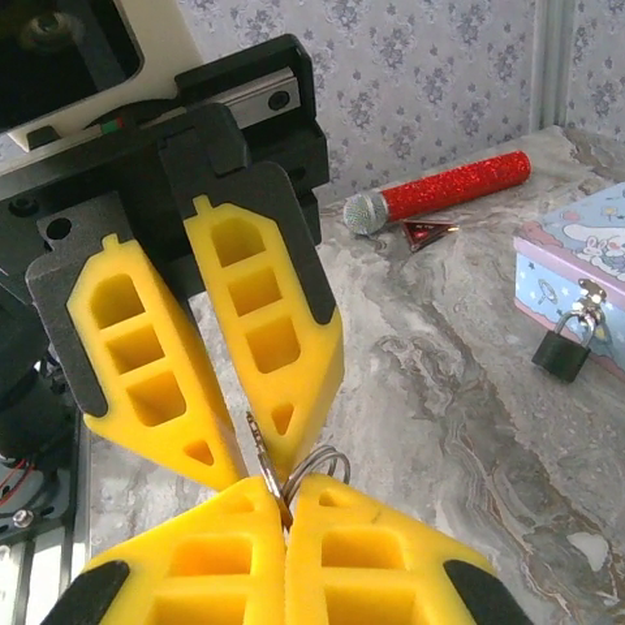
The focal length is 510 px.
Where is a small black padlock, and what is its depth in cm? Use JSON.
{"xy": [560, 357], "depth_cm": 37.1}
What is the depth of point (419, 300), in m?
0.49
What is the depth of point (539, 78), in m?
0.76
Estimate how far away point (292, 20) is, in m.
0.63
